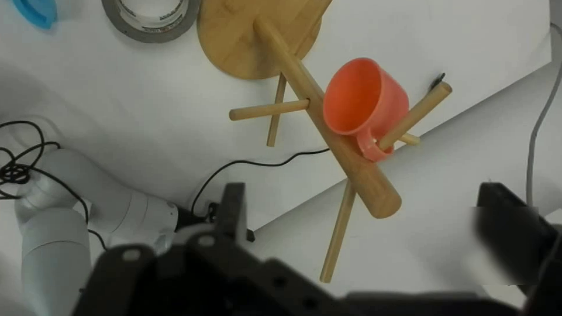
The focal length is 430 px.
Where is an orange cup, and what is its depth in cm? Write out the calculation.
Position in the image: (366, 103)
Edge pixels: (346, 135), (391, 77)
Size in the image = √((391 − 346)² + (135 − 77)²) = 73 px
Real size ≈ 5.0 cm
Depth = focal length × real size ÷ size in the image = 430 × 5.0 ÷ 73 = 29.5 cm
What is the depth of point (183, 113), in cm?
60.0
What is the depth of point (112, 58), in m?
0.530
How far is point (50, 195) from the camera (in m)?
0.540
